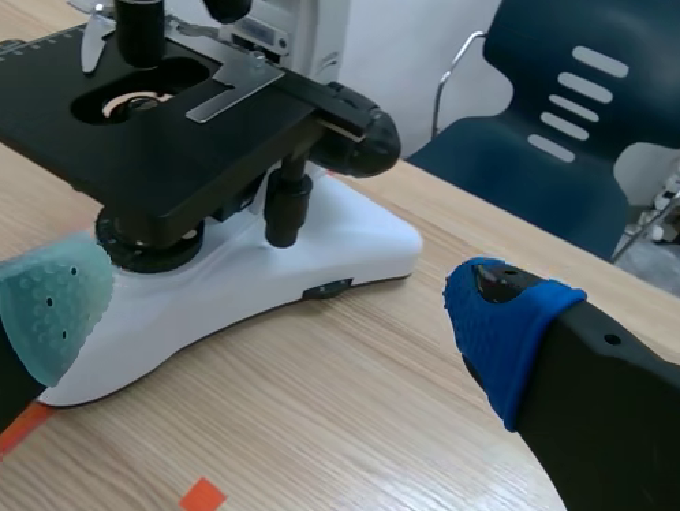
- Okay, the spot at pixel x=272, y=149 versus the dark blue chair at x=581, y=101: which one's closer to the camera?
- the spot at pixel x=272, y=149
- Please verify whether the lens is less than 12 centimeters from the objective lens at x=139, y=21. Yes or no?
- no
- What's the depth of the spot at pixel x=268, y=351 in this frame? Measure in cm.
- 37.5 centimeters
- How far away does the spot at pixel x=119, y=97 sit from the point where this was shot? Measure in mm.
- 258 millimeters
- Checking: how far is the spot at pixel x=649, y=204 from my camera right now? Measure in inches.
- 66.1 inches
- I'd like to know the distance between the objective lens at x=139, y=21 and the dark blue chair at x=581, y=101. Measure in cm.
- 109.5 centimeters
